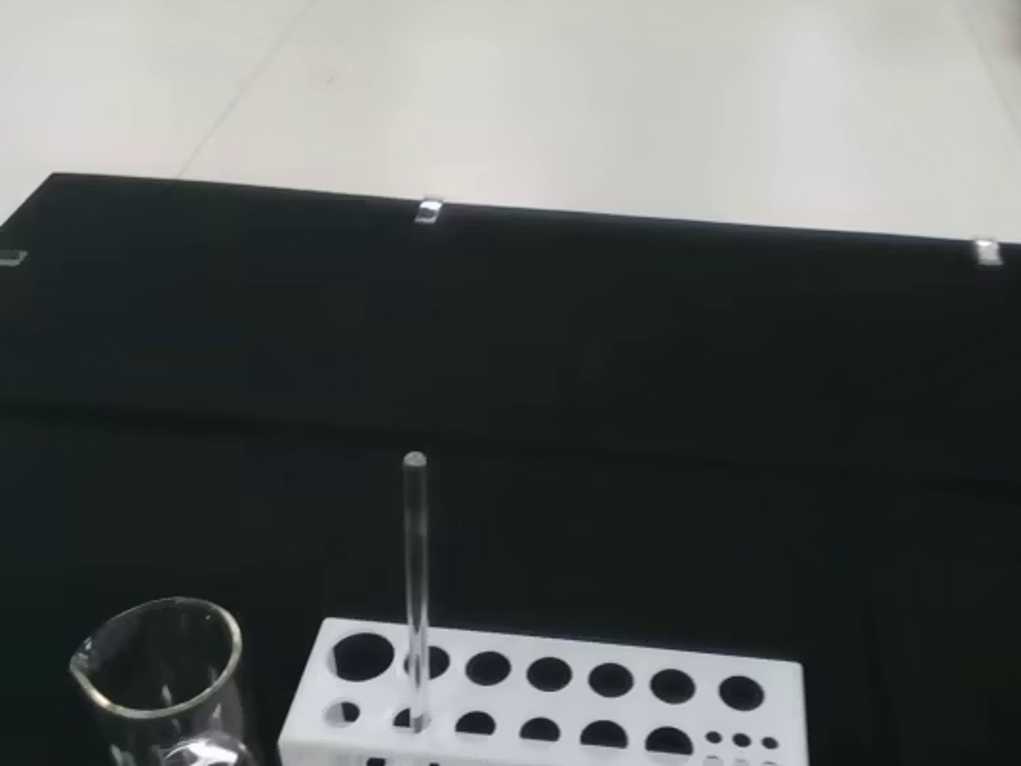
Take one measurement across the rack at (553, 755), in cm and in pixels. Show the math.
Real span ≈ 22.8 cm
Opposite edges: (279, 744), (806, 744)
Span in the image = 806 − 279 = 527 px
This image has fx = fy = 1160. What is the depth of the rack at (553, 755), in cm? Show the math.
Depth = focal length × real span / span in the image = 1160 × 22.8 / 527 = 50.2 cm
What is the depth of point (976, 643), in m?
0.678
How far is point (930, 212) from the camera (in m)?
2.745
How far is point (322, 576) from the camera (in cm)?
69.2
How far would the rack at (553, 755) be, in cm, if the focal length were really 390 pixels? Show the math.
Depth = focal length × real span / span in the image = 390 × 22.8 / 527 = 16.9 cm
